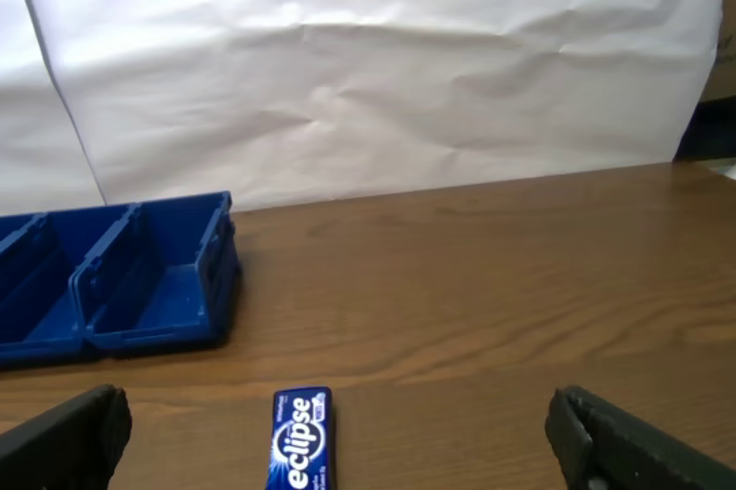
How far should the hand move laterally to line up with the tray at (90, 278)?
0.207 meters to the left.
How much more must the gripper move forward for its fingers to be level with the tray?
0.223 meters.
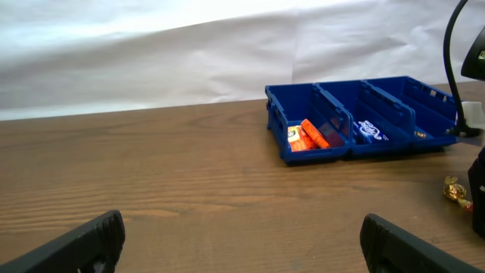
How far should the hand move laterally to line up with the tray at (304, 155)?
0.085 meters to the right.
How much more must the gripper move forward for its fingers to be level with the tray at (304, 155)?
0.256 meters.
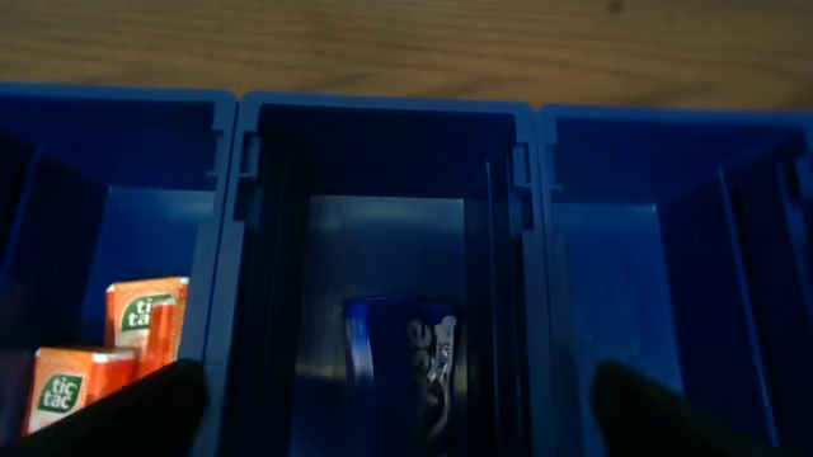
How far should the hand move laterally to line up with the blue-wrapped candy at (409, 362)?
0.001 meters to the right.
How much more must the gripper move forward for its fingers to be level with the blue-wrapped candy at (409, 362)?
0.051 meters.
